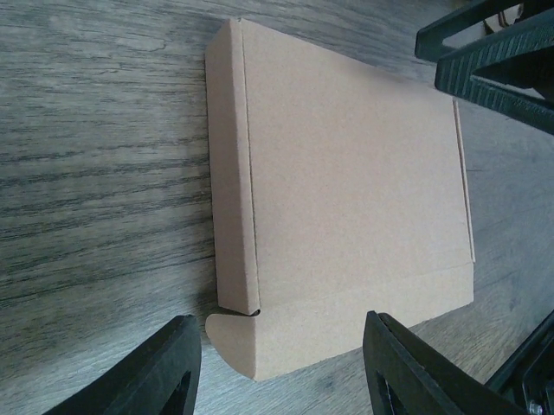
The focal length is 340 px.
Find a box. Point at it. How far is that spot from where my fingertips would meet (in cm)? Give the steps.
Where the fingertips would meet: at (282, 333), depth ≈ 9.5 cm
Box: at (341, 207), depth ≈ 17.5 cm
Forward = object depth - fingertip depth = 17.5 - 9.5 = 8.0 cm
Right of the fingertips ≈ 3.1 cm
Down from the fingertips ≈ -3.6 cm
Distance = sqrt(forward^2 + right^2 + down^2) = sqrt(8.0^2 + 3.1^2 + (-3.6)^2) = 9.3 cm
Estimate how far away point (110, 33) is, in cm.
14.9
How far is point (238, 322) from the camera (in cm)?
14.4
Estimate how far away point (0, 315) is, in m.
0.12
